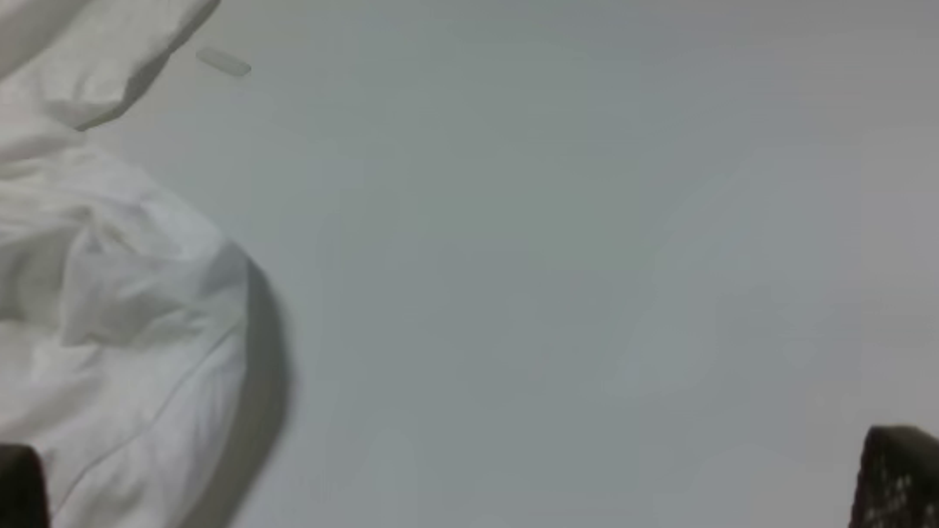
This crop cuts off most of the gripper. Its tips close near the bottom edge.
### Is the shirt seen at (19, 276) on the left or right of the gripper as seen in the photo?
left

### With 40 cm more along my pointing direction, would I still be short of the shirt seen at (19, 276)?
no

